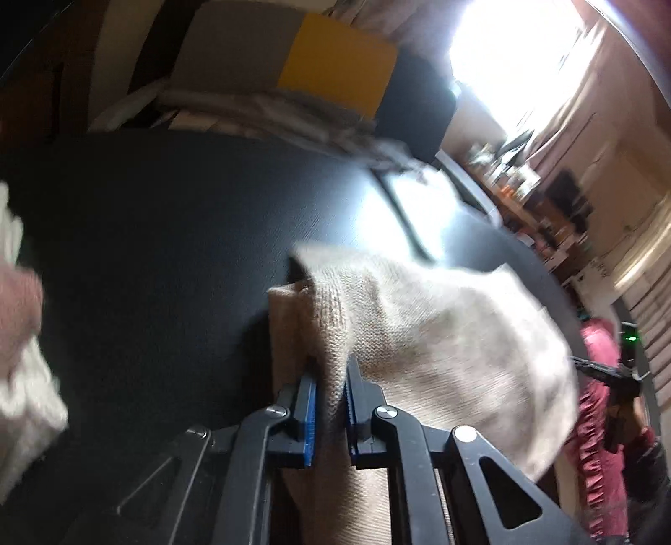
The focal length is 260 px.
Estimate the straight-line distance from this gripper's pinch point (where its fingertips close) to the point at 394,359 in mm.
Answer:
50

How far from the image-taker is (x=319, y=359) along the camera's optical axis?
0.11 meters

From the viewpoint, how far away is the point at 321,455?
0.09 m

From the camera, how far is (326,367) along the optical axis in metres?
0.11

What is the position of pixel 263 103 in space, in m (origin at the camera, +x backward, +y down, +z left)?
(-0.558, -0.512, 0.183)

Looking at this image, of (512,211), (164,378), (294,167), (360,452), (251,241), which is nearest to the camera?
(360,452)

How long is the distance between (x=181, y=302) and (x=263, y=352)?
0.212 ft

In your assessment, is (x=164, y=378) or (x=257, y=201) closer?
(x=164, y=378)

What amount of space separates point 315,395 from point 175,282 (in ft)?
0.41

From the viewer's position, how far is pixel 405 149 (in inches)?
32.16

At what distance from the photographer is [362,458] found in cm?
6.6

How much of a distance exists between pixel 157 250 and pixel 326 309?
0.14m

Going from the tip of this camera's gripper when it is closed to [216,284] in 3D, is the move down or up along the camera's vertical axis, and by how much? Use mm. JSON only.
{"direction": "up", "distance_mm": 39}

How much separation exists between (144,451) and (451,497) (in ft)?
0.47

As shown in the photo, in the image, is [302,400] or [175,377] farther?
[175,377]

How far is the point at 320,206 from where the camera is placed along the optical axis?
0.916ft

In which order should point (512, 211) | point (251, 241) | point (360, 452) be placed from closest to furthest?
point (360, 452) → point (251, 241) → point (512, 211)

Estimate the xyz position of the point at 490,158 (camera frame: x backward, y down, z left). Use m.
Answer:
(-1.142, -0.760, -0.920)

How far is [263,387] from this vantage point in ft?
0.47

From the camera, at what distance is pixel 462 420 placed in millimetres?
152

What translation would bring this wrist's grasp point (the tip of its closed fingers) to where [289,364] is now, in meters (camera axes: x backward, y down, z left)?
(-0.007, 0.006, 0.022)

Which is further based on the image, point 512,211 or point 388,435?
point 512,211

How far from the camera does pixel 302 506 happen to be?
99 millimetres

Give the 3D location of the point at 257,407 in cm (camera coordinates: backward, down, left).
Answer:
(-13.4, 6.8, 4.2)

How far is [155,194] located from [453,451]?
0.927 feet

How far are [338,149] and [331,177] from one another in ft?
1.25

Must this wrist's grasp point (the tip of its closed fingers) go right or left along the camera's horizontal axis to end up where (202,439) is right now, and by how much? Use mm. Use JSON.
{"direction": "left", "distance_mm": 38}
